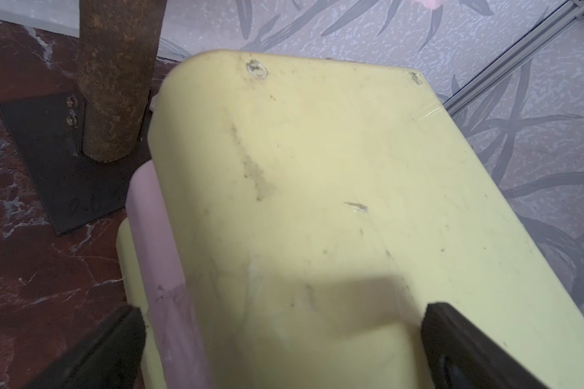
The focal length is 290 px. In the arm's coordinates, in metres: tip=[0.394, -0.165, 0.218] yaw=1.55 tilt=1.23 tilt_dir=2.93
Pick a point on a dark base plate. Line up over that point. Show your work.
Dark base plate: at (56, 159)
Spot straight below the gripper: (282, 319)
Offset right in the picture ≈ -0.137 m
Offset up in the picture ≈ 0.155 m
Picture right, in the arm's axes = (cos(yaw), sin(yaw)) = (cos(1.55), sin(1.55)) = (0.021, 1.000)
Picture up, in the arm's axes = (-sin(yaw), cos(yaw)) = (-1.000, 0.021)
Move = offset right · picture right + offset up · picture up = -0.137 · (0.021, 1.000) + 0.155 · (-1.000, 0.021) = (-0.158, -0.134) m
Goal = tip + move = (0.394, -0.165) + (-0.158, -0.134) = (0.236, -0.299) m
Length of the move = √((-0.158)² + (-0.134)²) = 0.207 m
Lined up to begin with (within 0.02 m)? 0.207 ≥ 0.02, so no
